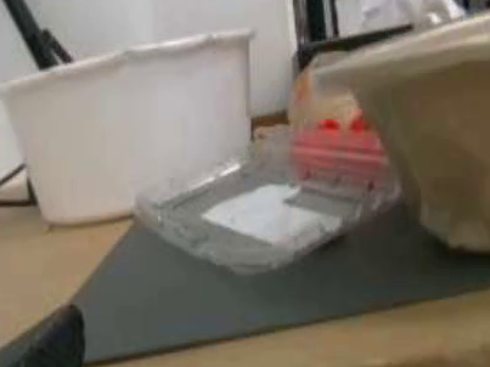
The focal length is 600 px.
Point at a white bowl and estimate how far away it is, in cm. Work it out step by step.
Location: (123, 122)
Opposite edges: (25, 157), (248, 101)
Size in the image = sqrt((248 - 25)**2 + (157 - 101)**2) = 230 px
Real size ~ 18.4 cm
Distance = focal length * real size / size in the image = 600 * 18.4 / 230 = 48.0 cm
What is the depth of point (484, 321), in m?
0.203
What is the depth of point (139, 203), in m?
0.428
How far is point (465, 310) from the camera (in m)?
0.212
